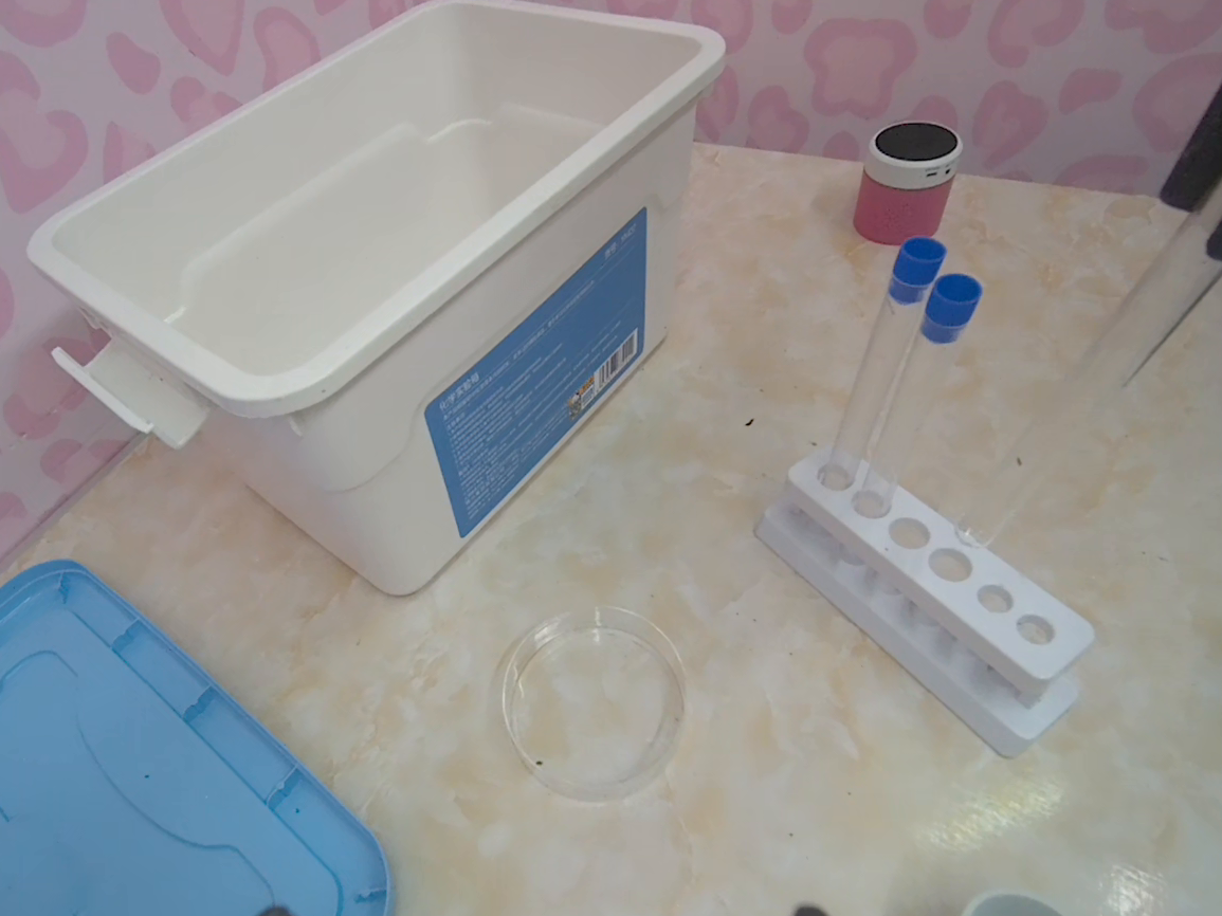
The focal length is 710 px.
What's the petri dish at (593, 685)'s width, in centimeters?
9.2 centimeters.
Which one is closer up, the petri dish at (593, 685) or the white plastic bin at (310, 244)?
The petri dish.
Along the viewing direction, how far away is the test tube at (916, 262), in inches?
10.2 inches.
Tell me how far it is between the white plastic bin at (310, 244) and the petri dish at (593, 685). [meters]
0.331 meters.
